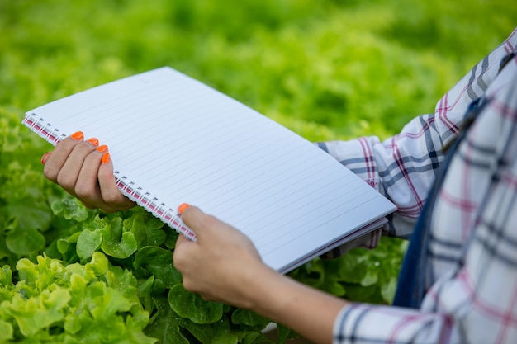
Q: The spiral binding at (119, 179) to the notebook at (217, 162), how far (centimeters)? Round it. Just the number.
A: 10
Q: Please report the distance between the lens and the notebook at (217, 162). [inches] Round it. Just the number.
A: 40
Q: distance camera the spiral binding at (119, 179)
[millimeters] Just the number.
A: 963
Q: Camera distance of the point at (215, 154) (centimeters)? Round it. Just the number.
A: 102
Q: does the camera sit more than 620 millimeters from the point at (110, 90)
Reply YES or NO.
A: YES
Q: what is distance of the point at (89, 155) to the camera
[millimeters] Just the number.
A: 974
